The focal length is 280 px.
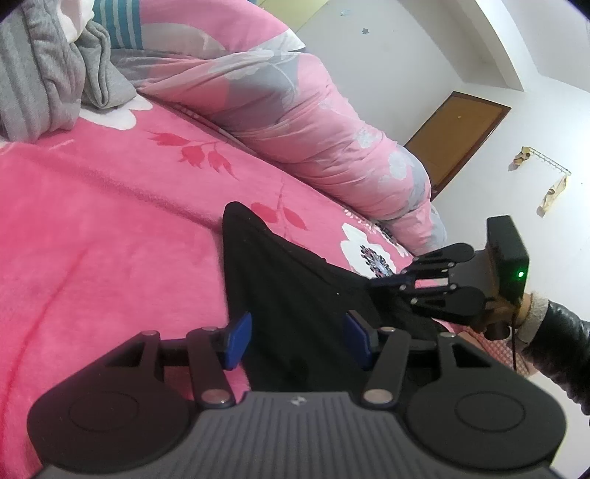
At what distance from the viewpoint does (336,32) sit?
71.03 inches

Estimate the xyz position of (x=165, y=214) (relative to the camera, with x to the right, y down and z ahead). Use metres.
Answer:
(-0.105, -0.032, 0.201)

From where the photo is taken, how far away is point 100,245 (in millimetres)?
131

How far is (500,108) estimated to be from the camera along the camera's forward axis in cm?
166.2

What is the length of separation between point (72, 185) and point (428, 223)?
41.81 inches

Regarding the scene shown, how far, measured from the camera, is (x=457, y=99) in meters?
2.142

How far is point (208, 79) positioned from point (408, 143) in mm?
2594

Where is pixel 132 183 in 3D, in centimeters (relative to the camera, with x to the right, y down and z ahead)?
(-13.7, -6.0, 19.5)

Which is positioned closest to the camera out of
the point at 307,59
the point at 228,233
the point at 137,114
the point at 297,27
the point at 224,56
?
the point at 228,233

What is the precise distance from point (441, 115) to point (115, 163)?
2.910 m

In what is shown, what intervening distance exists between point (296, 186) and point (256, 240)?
33.1 cm

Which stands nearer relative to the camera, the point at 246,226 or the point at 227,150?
the point at 246,226

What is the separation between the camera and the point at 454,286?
28.5 cm

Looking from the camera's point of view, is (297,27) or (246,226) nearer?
(246,226)

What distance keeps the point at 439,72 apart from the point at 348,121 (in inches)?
102.20

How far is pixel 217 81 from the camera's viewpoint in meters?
0.388

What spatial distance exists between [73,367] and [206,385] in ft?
0.217

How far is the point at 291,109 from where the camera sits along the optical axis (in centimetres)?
47.3

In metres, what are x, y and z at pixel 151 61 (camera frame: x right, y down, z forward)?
(-0.250, -0.331, 0.338)

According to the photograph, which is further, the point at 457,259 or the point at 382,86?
the point at 382,86

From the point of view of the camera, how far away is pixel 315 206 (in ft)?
1.752

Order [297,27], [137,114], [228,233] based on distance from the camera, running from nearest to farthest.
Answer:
[228,233] < [137,114] < [297,27]

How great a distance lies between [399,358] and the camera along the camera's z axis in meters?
0.079
